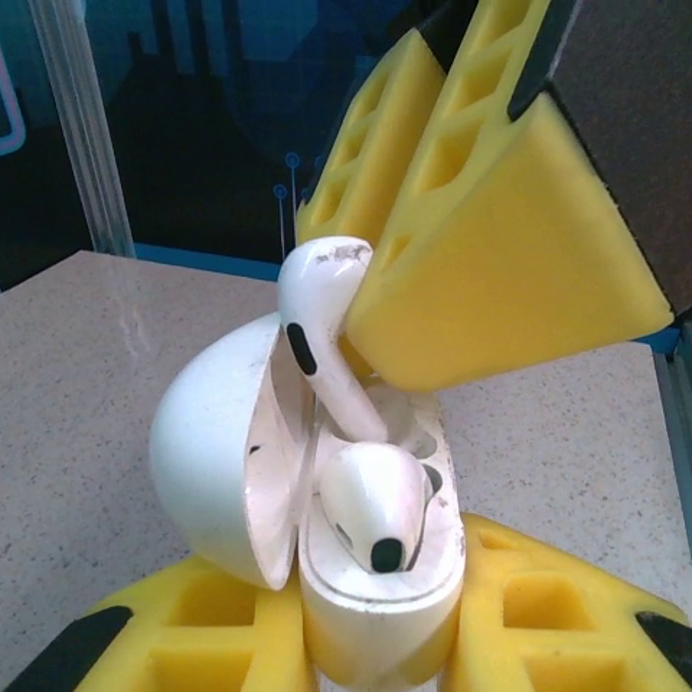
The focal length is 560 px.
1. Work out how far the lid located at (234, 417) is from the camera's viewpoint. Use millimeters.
61
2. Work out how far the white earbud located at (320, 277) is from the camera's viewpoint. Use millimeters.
77
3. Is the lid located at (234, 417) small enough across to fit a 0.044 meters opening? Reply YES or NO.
YES.
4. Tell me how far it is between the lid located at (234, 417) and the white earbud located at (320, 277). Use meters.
0.025
